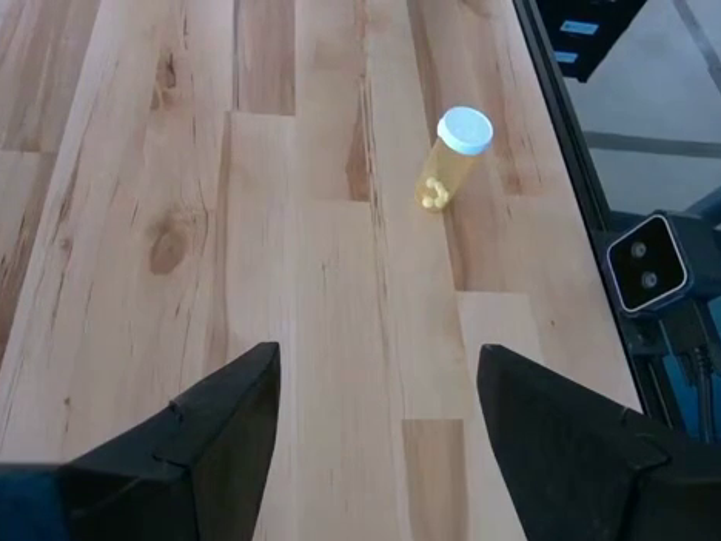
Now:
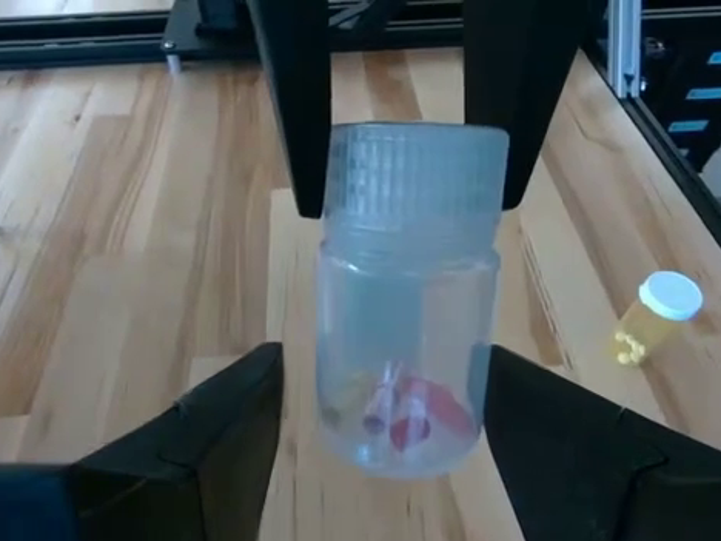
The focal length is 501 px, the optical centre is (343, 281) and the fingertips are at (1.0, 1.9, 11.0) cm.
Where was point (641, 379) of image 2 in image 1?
[440, 225]
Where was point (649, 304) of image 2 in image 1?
[444, 137]
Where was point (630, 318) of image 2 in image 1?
[435, 159]
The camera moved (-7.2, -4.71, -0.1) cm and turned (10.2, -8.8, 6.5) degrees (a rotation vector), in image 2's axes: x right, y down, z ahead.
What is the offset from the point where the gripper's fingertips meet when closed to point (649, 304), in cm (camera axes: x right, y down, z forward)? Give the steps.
Match in image 1: (444, 137)
Lens distortion: small
Corrected for the turn = (444, 137) rotated by (-10.2, 8.8, -6.5) degrees = (510, 211)
Disparity in x = 510 - 649 = -139 px
Pixels from centre = 510 - 343 = 167 px
Depth = (focal length × move right - pixels from centre × move ahead) / disparity = (501 × (-7.2) - 167 × (-0.1)) / (-139) = (-3607.2 - (-16.7)) / (-139) = -3590.5 / (-139) = 25.8 cm
Right of the camera = (x - centre x) × depth / focal length = (649 - 343) × 25.8 / 501 = 15.8 cm
Down from the camera = (y - centre y) × depth / focal length = (304 - 281) × 25.8 / 501 = 1.2 cm
Offset = (right, down, depth) - fingertips = (15.8, 1.2, 25.8) - (1.0, 1.9, 11.0) = (14.8, -0.7, 14.8) cm
Between the fingers? no
